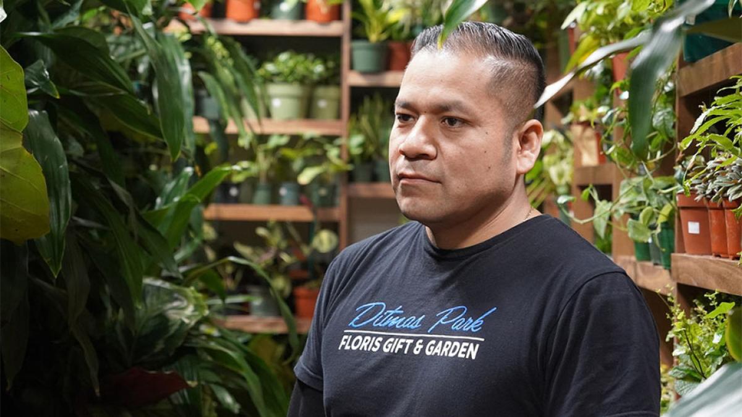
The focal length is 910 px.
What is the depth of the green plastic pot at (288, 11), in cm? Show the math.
Edge pixels: (271, 10), (302, 10)
Actual size ≈ 15.0 cm
Size in the image = 302 − 271 = 31 px
Distance from the camera = focal length × actual size / size in the image = 910 × 15.0 / 31 = 440.3 cm
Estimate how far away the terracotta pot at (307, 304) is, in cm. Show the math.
Edge pixels: (306, 286), (306, 319)
Actual size ≈ 15.8 cm
Size in the image = 319 − 286 = 33 px
Distance from the camera = focal length × actual size / size in the image = 910 × 15.8 / 33 = 435.7 cm
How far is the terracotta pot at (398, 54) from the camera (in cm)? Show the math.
Edge pixels: (399, 41), (399, 71)
Actual size ≈ 14.5 cm
Size in the image = 71 − 41 = 30 px
Distance from the camera = focal length × actual size / size in the image = 910 × 14.5 / 30 = 439.8 cm
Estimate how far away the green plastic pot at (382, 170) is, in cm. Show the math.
Edge pixels: (380, 159), (383, 182)
Actual size ≈ 11.2 cm
Size in the image = √((383 − 380)² + (182 − 159)²) = 23 px
Distance from the camera = focal length × actual size / size in the image = 910 × 11.2 / 23 = 443.1 cm
